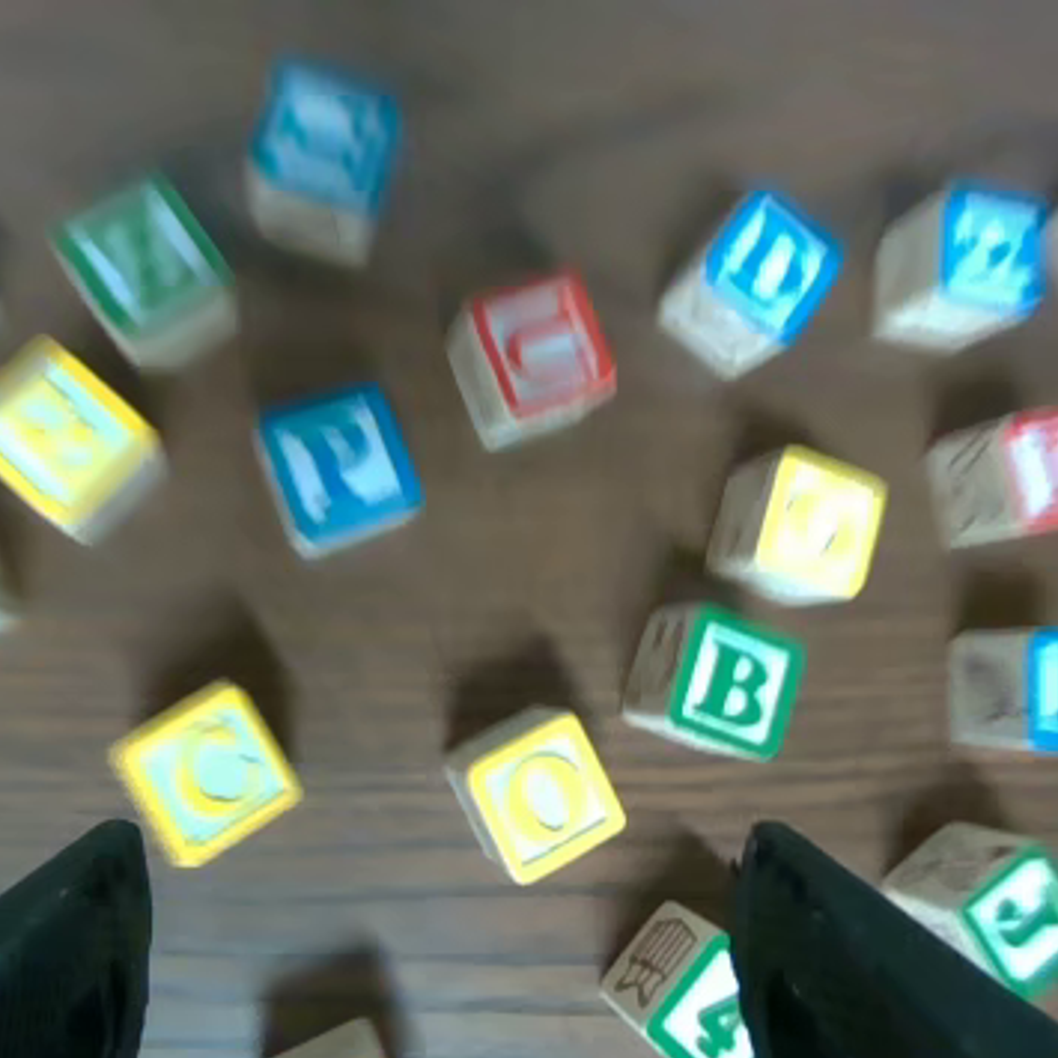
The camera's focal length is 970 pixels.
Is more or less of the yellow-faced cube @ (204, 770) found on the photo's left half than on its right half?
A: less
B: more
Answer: B
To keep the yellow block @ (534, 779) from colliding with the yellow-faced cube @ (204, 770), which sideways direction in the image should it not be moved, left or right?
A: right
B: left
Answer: B
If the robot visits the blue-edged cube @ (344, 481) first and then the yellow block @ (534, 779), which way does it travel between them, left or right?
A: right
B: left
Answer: A
